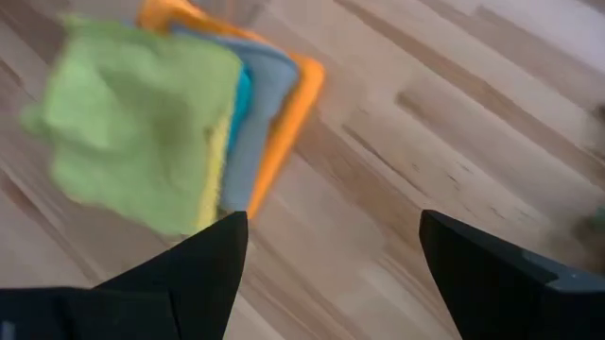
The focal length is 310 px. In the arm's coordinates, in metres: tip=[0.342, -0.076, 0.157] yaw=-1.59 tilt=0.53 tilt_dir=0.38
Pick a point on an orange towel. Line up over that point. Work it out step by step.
Orange towel: pixel (190, 15)
Where the gripper would land: (361, 214)
Error right in the picture ≈ -0.146 m
Error up in the picture ≈ 0.178 m
Picture right, in the arm's axes = (cos(yaw), sin(yaw)) = (cos(-1.59), sin(-1.59)) = (-0.019, -1.000)
Picture up, in the arm's axes = (-sin(yaw), cos(yaw)) = (1.000, -0.019)
Move = error right * picture right + error up * picture up = -0.146 * (-0.019, -1.000) + 0.178 * (1.000, -0.019) = (0.181, 0.143) m
Target = tip + move = (0.342, -0.076) + (0.181, 0.143) = (0.523, 0.067) m
Length of the move = sqrt(0.181^2 + 0.143^2) = 0.231 m
Lined up already (within 0.02 m)? 0.231 >= 0.02, so no
